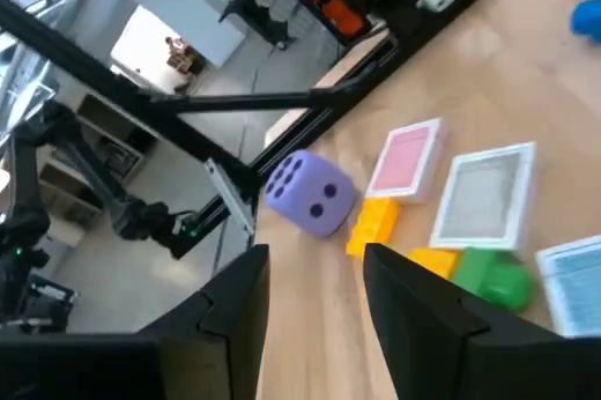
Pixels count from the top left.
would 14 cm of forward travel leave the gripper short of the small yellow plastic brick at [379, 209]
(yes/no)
Yes
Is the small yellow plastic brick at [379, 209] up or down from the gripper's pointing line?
Down
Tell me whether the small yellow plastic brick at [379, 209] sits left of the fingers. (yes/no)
No
